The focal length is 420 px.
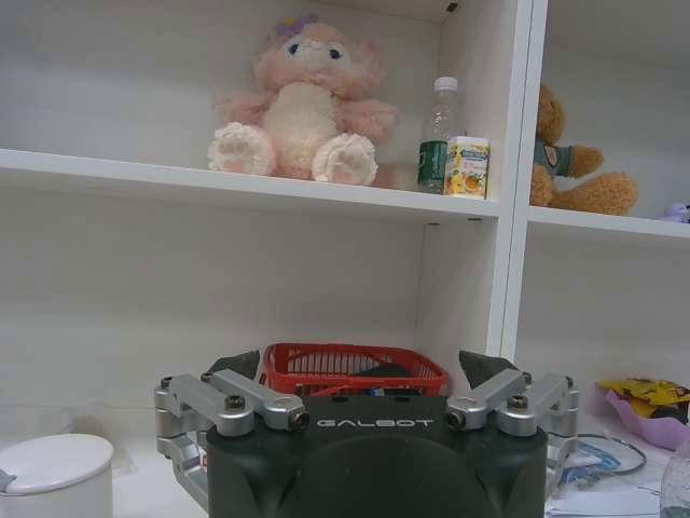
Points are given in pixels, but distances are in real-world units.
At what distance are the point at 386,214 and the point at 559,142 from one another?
0.416 metres

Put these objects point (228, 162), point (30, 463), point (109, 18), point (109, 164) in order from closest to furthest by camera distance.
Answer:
point (30, 463), point (109, 164), point (228, 162), point (109, 18)

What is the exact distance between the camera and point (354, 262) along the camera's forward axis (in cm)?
70.5

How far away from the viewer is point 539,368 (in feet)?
2.538

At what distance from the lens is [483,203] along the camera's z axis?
0.487 meters

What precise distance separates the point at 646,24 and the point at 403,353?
0.652 metres

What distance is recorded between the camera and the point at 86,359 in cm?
64.4

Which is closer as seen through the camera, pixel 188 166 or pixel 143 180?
pixel 143 180

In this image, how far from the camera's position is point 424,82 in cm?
70.9

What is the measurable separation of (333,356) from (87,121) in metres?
0.526

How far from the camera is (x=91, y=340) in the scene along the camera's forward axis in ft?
2.112

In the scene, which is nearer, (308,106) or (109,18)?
(308,106)

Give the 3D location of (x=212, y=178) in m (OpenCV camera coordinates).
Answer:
(-0.131, -0.087, 0.434)

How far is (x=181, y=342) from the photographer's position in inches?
26.20

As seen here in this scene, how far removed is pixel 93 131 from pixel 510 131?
591 mm

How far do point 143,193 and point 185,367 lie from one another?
11.20 inches

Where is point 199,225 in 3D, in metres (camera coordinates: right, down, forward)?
(-0.220, -0.060, 0.662)

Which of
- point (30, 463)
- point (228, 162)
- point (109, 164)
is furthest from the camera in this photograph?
point (228, 162)

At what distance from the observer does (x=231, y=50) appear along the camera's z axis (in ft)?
2.157

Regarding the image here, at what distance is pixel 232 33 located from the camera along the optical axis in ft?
2.154

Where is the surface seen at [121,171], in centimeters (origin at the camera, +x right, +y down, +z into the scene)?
(-21.9, -9.2, 42.0)

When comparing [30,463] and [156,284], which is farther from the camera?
[156,284]

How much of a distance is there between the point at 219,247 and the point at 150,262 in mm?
107
